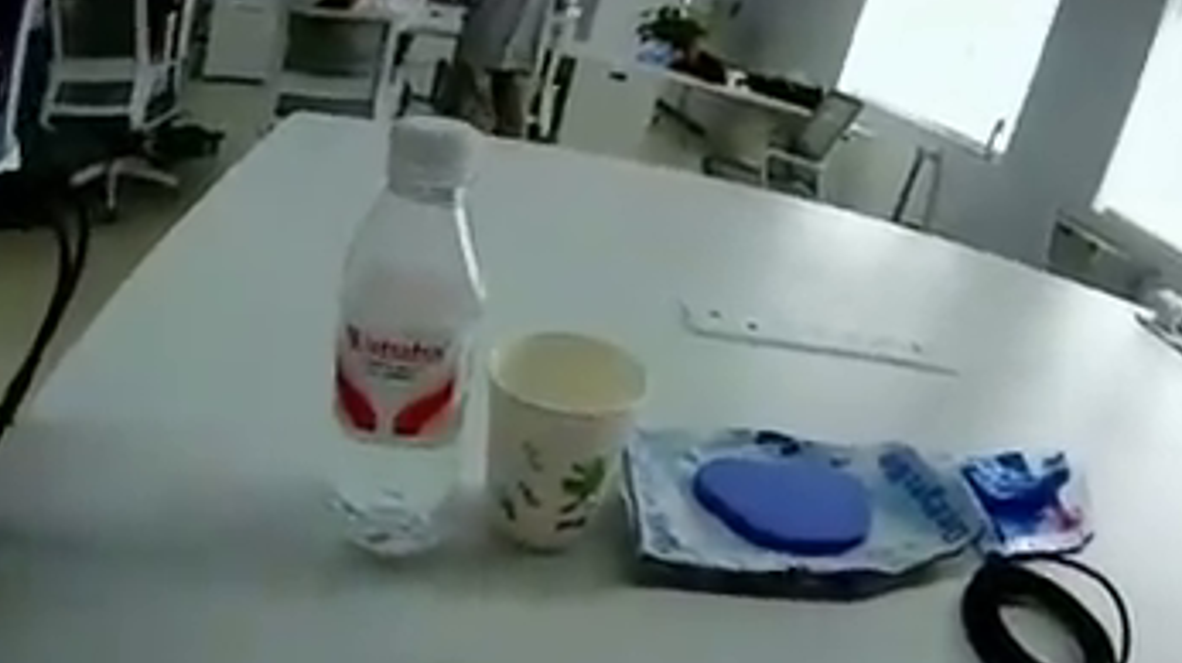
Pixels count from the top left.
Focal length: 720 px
**Question:** Turn the picture a quarter turn counterclockwise: would the paper cup be below or above the blue disc?
**Answer:** below

**Question:** If a wiper moved rightward across the whole photo, which would it pass later, the blue disc or the paper cup?
**Answer:** the blue disc

